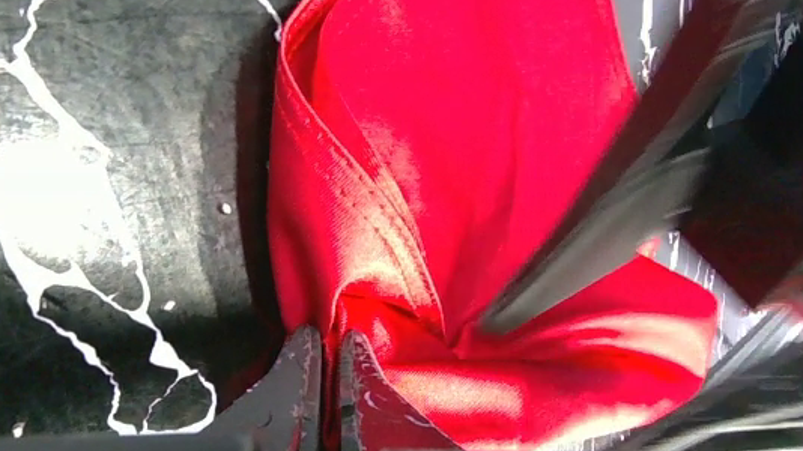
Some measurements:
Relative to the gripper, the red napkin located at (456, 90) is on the right.
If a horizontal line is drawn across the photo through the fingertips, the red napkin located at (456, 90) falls above it.
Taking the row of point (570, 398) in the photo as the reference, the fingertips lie above it.
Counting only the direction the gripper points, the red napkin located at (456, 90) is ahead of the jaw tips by 82 mm.
